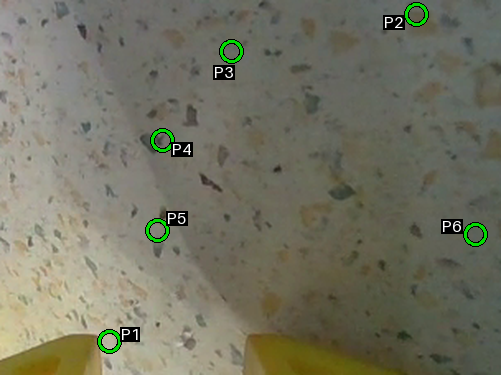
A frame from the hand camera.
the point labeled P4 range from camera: 9.7 centimeters
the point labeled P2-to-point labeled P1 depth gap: 5.4 centimeters
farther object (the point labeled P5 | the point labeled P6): the point labeled P5
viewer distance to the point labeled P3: 8.5 centimeters
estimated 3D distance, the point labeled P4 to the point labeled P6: 4.6 centimeters
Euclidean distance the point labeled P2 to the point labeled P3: 2.5 centimeters
